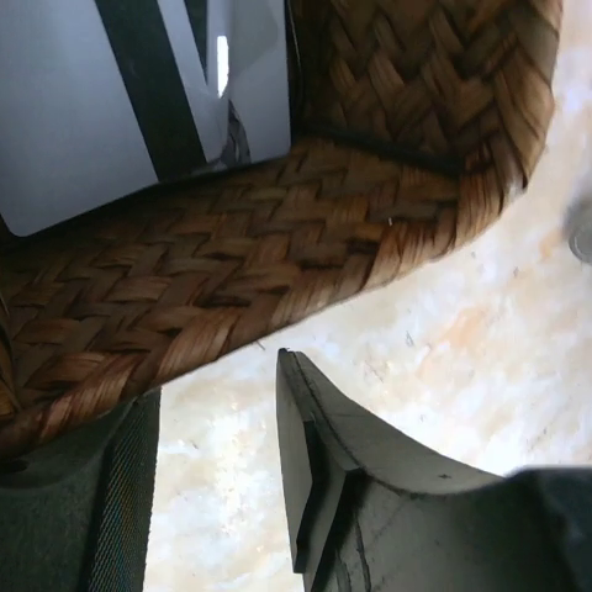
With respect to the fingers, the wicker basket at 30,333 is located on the left.
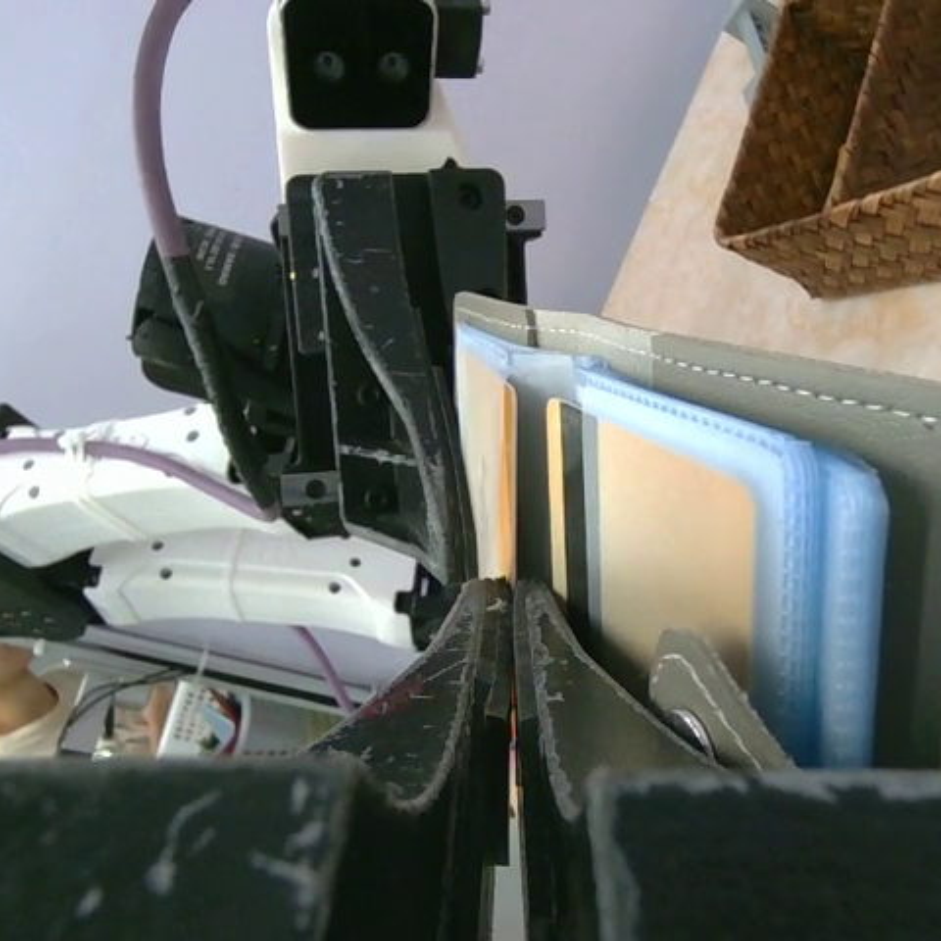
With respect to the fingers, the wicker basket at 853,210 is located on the right.
